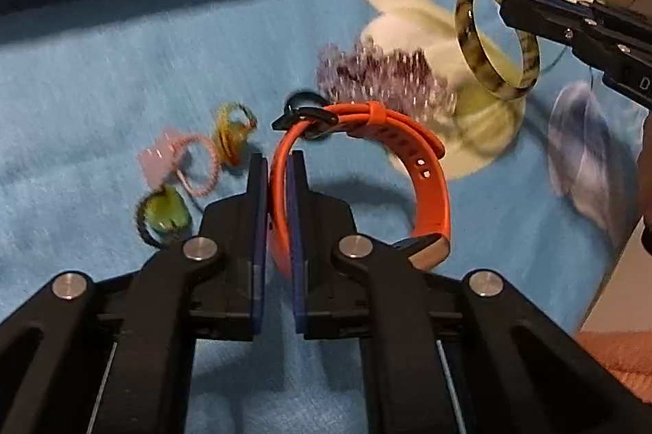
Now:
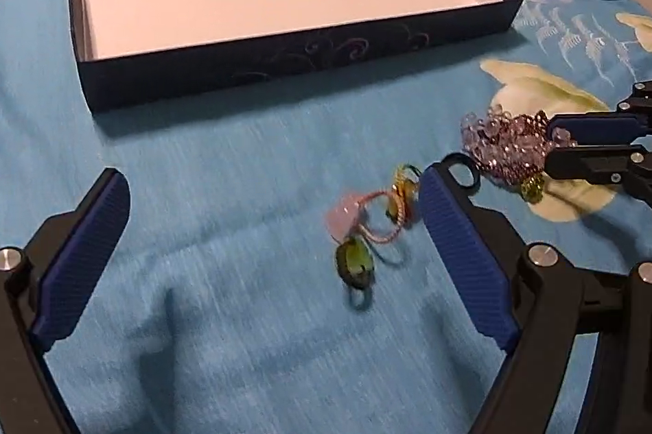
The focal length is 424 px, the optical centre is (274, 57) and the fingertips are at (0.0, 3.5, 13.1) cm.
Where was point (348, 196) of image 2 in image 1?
[164, 135]
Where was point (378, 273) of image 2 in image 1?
[195, 229]
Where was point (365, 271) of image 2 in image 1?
[176, 228]
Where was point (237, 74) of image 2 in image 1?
out of view
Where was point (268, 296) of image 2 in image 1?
[71, 248]
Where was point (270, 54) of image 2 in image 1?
out of view
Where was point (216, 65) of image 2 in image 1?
out of view
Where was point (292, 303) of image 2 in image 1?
[97, 257]
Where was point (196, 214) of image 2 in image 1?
[3, 151]
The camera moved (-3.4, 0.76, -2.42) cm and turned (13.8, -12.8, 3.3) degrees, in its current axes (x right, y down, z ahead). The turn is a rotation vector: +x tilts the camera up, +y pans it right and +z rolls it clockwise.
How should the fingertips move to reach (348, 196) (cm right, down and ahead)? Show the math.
Same point in image 1: (164, 135)
Lens distortion: too large to triangulate
Estimated depth ≈ 17.1 cm
Right of the camera ≈ 3.2 cm
Down from the camera ≈ 5.9 cm
From the fingertips = (right, down, depth) − fingertips = (3.2, 5.9, 17.1) − (0.0, 3.5, 13.1) = (3.2, 2.4, 4.0) cm
Would closing now pinch that exact spot? no
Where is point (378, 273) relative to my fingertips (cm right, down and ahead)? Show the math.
Same point in image 1: (195, 229)
Lens distortion: too large to triangulate
Estimated depth ≈ 14.5 cm
Right of the camera ≈ 4.0 cm
Down from the camera ≈ 8.4 cm
From the fingertips = (right, down, depth) − fingertips = (4.0, 8.4, 14.5) − (0.0, 3.5, 13.1) = (4.0, 4.9, 1.4) cm
Would closing now pinch that exact spot? no
